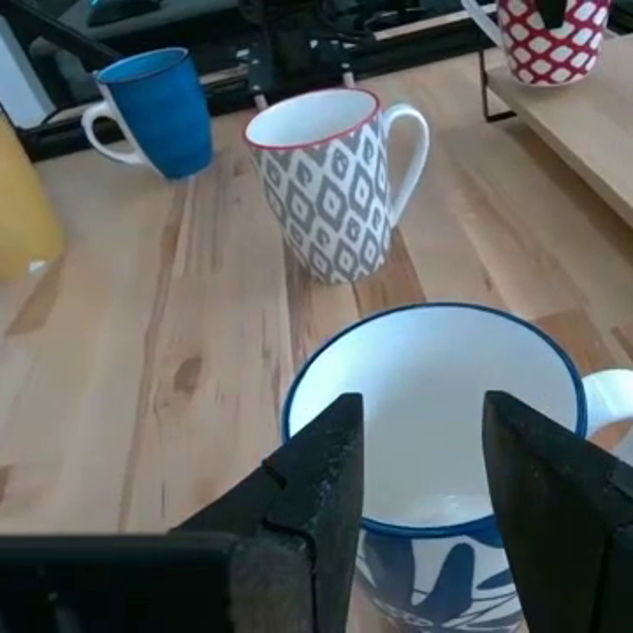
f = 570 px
In a left-right flipped copy of this picture, which side would the patterned mug at pixel [429, 354] be on relative to the grey-patterned mug at pixel [324, 173], left or right?
Options: right | left
left
If the image is rotated 180 degrees, which side of the patterned mug at pixel [429, 354] does the red-patterned mug at pixel [547, 32] end up on: right or left?
Options: left | right
left
Which of the gripper's sides, left or right, faces the red-patterned mug at pixel [547, 32] from the wrist camera's view?
Options: left | right
right
Is the white handle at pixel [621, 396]'s pixel x-coordinate less than half the image width?
Options: no | yes
no
Ranked by vertical place in the image, with rank 1 nearest the top edge, which of the white handle or the red-patterned mug at pixel [547, 32] has the lower-numbered rank?
Options: the red-patterned mug | the white handle
the red-patterned mug
If a depth image from this camera shows near things brighter, would the red-patterned mug at pixel [547, 32] appear brighter than the patterned mug at pixel [429, 354]?
Options: no | yes
no
